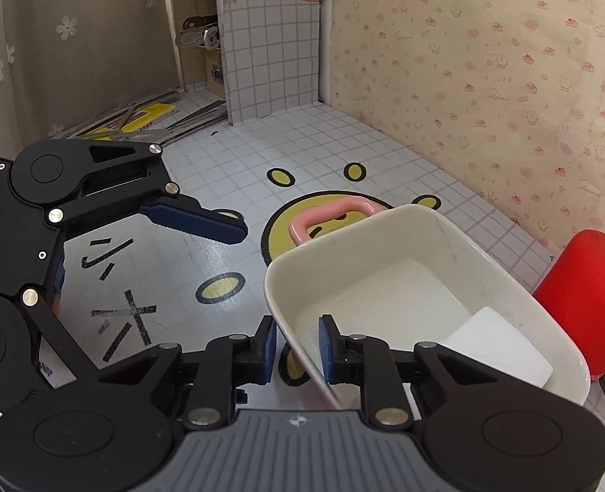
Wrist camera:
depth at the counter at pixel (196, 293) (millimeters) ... 196
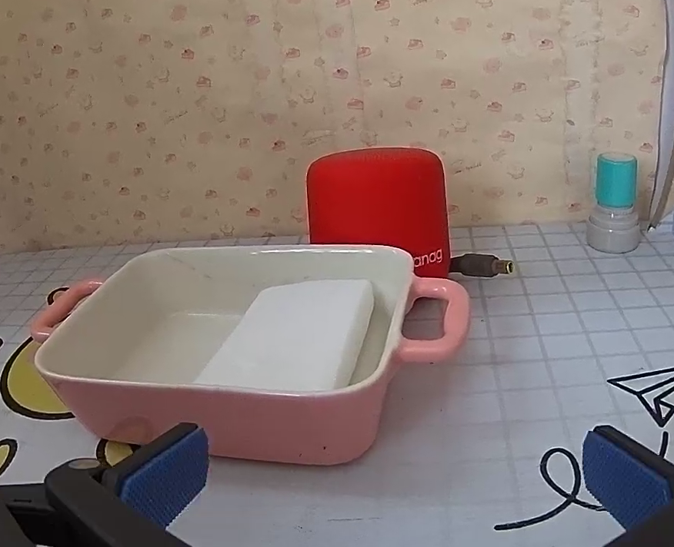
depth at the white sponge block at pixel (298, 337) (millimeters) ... 245
